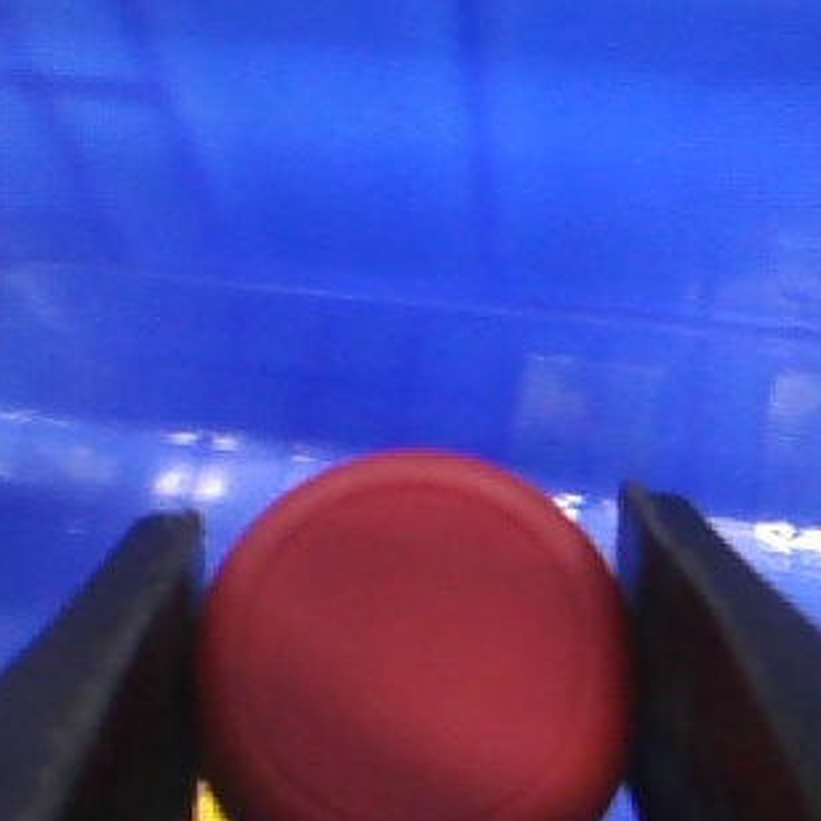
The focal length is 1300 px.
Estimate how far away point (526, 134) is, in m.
0.24
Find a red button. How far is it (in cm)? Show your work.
Location: (414, 659)
Edge pixels: (201, 677), (630, 677)
Apparent span = 630 - 201 = 429 px
Actual span ~ 2.8 cm
Depth = focal length * actual span / apparent span = 1300 * 2.8 / 429 = 8.5 cm
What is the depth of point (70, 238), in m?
0.31
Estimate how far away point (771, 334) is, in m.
0.28
